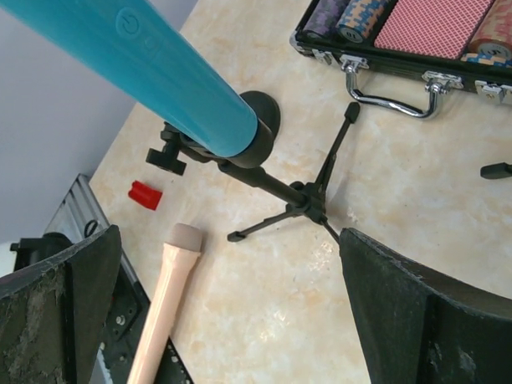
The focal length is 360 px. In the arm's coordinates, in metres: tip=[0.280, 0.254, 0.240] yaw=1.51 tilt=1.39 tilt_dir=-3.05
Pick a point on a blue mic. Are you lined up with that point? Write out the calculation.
Blue mic: at (94, 17)
Spot straight below the gripper: (399, 303)
Error right in the picture ~ 0.007 m (measured parallel to the ground, though from here the point appears left of the landing spot)
Error up in the picture ~ 0.050 m
Picture right, in the arm's axes = (cos(yaw), sin(yaw)) = (cos(1.51), sin(1.51)) = (0.061, 0.998)
Picture up, in the arm's axes = (-sin(yaw), cos(yaw)) = (-0.998, 0.061)
Move = error right * picture right + error up * picture up = 0.007 * (0.061, 0.998) + 0.050 * (-0.998, 0.061) = (-0.049, 0.010) m
Goal = tip + move = (0.280, 0.254) + (-0.049, 0.010) = (0.231, 0.264) m
Distance to move = sqrt((-0.049)**2 + 0.010**2) = 0.050 m
Lined up (within 0.02 m)? 0.050 >= 0.02, so no
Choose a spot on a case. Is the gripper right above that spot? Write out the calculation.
Case: at (506, 86)
Spot straight below the gripper: (399, 303)
Error right in the picture ~ 0.121 m
Error up in the picture ~ 0.143 m
Picture right, in the arm's axes = (cos(yaw), sin(yaw)) = (cos(1.51), sin(1.51)) = (0.061, 0.998)
Picture up, in the arm's axes = (-sin(yaw), cos(yaw)) = (-0.998, 0.061)
Move = error right * picture right + error up * picture up = 0.121 * (0.061, 0.998) + 0.143 * (-0.998, 0.061) = (-0.135, 0.129) m
Goal = tip + move = (0.280, 0.254) + (-0.135, 0.129) = (0.145, 0.383) m
Distance to move = sqrt((-0.135)**2 + 0.129**2) = 0.187 m
Lined up (within 0.02 m)? 0.187 >= 0.02, so no
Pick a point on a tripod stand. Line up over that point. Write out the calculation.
Tripod stand: at (302, 195)
Spot straight below the gripper: (399, 303)
Error right in the picture ~ -0.056 m
Error up in the picture ~ 0.098 m
Picture right, in the arm's axes = (cos(yaw), sin(yaw)) = (cos(1.51), sin(1.51)) = (0.061, 0.998)
Picture up, in the arm's axes = (-sin(yaw), cos(yaw)) = (-0.998, 0.061)
Move = error right * picture right + error up * picture up = -0.056 * (0.061, 0.998) + 0.098 * (-0.998, 0.061) = (-0.101, -0.050) m
Goal = tip + move = (0.280, 0.254) + (-0.101, -0.050) = (0.179, 0.204) m
Distance to move = sqrt((-0.101)**2 + (-0.050)**2) = 0.113 m
Lined up before the move (within 0.02 m)? 0.113 >= 0.02, so no
